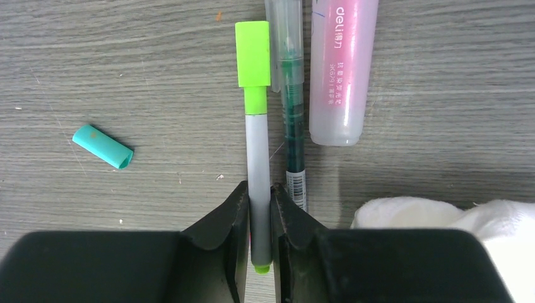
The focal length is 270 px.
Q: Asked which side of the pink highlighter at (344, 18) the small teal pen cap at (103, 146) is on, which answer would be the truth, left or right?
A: left
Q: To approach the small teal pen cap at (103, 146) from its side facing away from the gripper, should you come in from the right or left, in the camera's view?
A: left
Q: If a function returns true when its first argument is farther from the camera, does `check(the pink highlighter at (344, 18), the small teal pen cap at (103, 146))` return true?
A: no
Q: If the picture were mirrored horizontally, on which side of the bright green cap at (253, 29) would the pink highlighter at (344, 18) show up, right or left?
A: left
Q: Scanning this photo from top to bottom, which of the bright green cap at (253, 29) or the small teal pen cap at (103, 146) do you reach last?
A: the small teal pen cap
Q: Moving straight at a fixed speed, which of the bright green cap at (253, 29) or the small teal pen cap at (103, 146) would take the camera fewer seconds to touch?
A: the bright green cap
